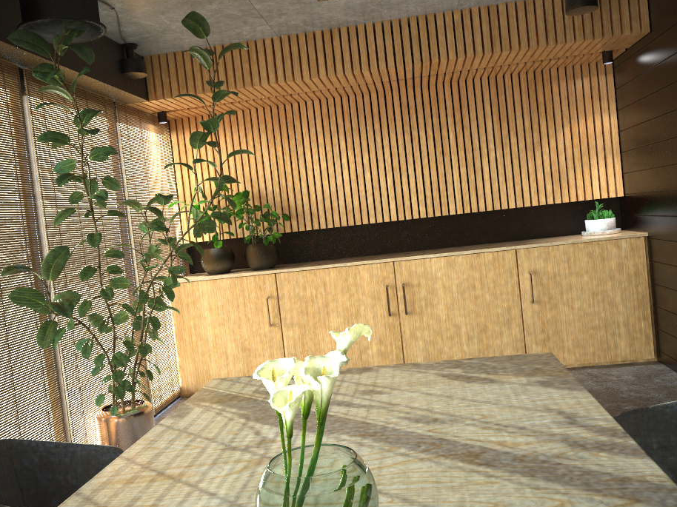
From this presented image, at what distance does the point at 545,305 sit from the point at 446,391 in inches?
158

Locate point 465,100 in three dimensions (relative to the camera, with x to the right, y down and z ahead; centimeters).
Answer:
(137, -166, 710)

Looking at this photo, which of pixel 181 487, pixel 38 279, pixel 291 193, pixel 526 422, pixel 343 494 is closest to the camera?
pixel 343 494

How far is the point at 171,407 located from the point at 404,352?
245cm

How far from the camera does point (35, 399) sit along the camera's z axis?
448cm

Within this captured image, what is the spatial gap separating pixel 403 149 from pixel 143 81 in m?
2.79

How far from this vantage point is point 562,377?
2907 millimetres

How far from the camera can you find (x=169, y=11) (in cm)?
515

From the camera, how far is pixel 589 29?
19.1 feet

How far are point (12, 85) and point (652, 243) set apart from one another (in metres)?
5.68

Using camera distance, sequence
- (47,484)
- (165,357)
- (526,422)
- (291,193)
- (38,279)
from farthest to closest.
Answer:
(291,193) → (165,357) → (38,279) → (47,484) → (526,422)

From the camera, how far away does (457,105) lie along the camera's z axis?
711 cm

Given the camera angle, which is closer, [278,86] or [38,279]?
[38,279]

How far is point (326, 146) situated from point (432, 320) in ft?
7.40

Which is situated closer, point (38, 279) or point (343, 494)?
point (343, 494)

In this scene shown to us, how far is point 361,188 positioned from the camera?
23.9 ft

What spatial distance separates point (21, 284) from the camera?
4449mm

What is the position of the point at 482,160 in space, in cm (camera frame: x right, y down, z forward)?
(156, -101, 711)

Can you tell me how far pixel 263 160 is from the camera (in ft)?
24.9

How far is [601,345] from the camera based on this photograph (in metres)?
6.51

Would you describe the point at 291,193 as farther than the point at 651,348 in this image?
Yes

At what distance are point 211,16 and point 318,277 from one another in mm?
2747

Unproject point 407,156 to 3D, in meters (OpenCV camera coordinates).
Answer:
(0.75, -1.06, 7.21)
